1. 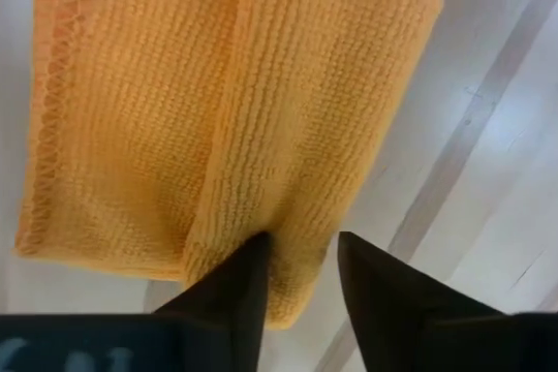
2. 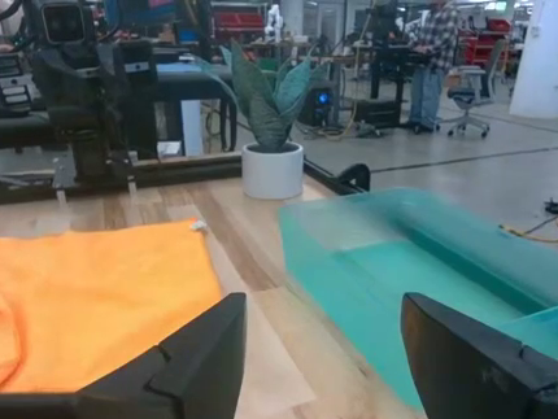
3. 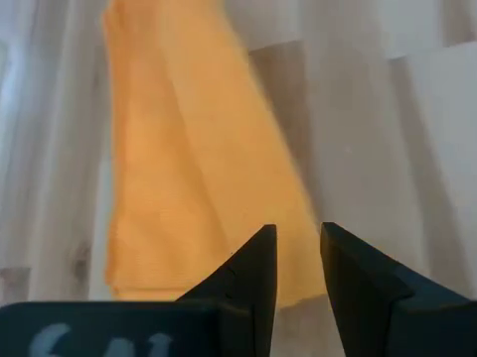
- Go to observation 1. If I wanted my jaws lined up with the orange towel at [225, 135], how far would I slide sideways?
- left 2.1 cm
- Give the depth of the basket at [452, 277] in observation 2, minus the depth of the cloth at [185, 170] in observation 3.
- 27.8 cm
